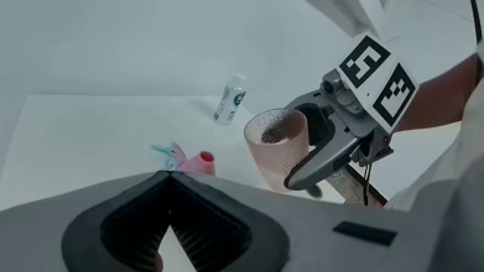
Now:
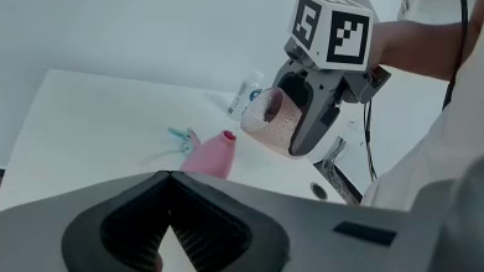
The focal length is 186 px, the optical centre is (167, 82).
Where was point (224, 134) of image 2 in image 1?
[202, 156]
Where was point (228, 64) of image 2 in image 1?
[212, 69]
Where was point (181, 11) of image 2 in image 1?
[157, 21]
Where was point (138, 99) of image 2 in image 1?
[121, 116]
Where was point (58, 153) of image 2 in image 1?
[42, 183]
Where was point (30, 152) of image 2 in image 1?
[15, 185]
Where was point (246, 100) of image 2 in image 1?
[231, 105]
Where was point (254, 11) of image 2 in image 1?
[234, 13]
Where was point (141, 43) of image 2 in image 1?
[120, 58]
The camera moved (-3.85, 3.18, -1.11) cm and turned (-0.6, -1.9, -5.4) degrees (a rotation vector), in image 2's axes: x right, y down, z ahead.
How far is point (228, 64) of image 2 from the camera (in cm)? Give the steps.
Match in image 1: (212, 69)
Lens distortion: small
With the camera's turn undone = (212, 69) rotated by (0.6, 1.9, 5.4) degrees = (220, 72)
Parallax in x = 220 - 228 = -8 px, too small to triangulate
Depth: about 75.4 cm
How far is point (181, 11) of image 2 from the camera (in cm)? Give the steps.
Match in image 1: (157, 21)
Lens distortion: small
With the camera's turn undone = (157, 21) rotated by (0.6, 1.9, 5.4) degrees = (169, 19)
Parallax in x = 169 - 181 = -12 px
Pixels from centre = 169 - 167 = 2 px
Depth = (focal length * move right - pixels from centre * move ahead) / parallax = (186 * (-3.85) - 2 * (-1.11)) / (-12) = (-716.1 - (-2.22)) / (-12) = -713.88 / (-12) = 59.5 cm
